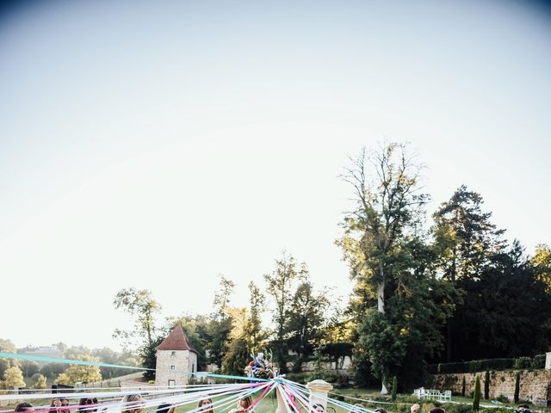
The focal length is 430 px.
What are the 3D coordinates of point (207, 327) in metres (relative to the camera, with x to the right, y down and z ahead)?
(-7.86, 13.90, 49.94)

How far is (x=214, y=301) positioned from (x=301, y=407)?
40.6 metres

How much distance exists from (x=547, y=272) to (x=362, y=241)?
801 inches

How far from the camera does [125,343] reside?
47.1 metres

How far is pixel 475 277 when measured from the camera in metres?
37.7

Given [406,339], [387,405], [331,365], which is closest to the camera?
[387,405]

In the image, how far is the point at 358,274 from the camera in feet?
95.3

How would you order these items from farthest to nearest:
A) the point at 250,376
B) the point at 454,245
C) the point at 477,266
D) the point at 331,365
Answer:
the point at 331,365 > the point at 477,266 > the point at 454,245 > the point at 250,376

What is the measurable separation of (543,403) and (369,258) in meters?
11.7

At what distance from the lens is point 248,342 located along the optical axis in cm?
3591

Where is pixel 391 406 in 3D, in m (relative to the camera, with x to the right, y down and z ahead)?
(5.70, 9.86, 21.41)

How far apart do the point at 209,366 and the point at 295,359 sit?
13.0 meters

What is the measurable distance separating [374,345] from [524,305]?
15981mm

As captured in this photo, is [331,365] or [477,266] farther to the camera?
[331,365]

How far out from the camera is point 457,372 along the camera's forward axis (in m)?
29.4

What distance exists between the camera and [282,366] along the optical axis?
39438 mm

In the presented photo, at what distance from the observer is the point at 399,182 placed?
2945 cm

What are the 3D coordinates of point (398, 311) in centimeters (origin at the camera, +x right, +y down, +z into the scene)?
(772, 658, 2736)

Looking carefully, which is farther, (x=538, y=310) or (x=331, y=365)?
(x=331, y=365)

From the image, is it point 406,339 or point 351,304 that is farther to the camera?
point 351,304

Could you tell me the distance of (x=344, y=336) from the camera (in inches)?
1330

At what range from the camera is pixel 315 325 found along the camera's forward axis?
40.5 metres

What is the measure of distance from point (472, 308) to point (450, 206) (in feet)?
32.7
